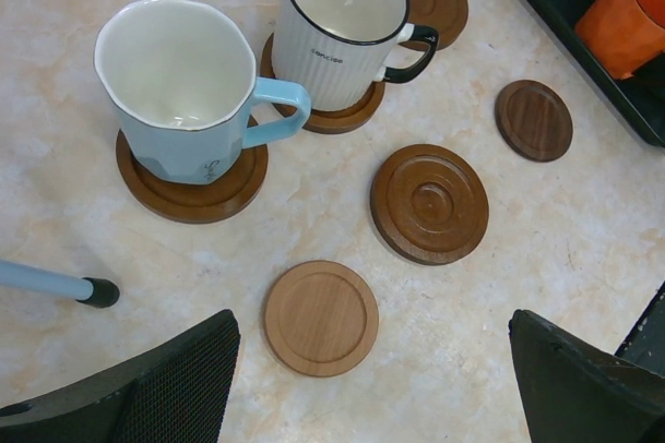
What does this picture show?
It shows a view from above of two mugs and several round wooden coasters on a pale, marbled surface, with a gripper's dark fingers at the bottom.
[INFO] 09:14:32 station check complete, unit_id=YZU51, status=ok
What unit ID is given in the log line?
The unit ID is YZU51.
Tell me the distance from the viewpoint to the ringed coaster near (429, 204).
Approximately 41.6cm
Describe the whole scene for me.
Two mugs, one light blue and one white with a dark rim, stand on round wooden coasters on a pale, marbled surface. More round wooden coasters in different shades of brown lie around them, and a dark container with something orange in it is at the top right. The gripper's two dark fingers reach in from the bottom corners.
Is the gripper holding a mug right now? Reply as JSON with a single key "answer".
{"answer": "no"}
